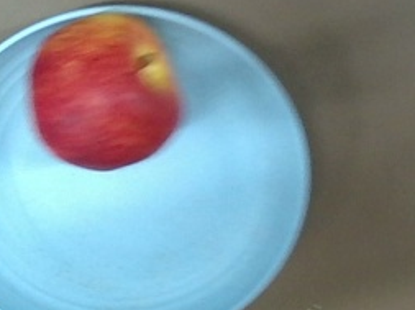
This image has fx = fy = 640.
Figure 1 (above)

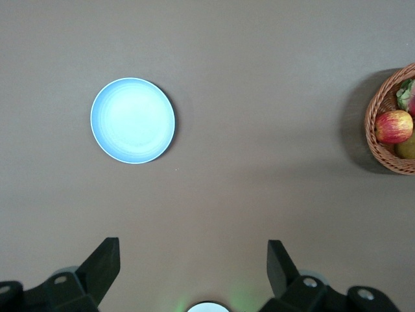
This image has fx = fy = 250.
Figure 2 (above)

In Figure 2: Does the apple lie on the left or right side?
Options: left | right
right
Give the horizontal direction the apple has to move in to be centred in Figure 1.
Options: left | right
right
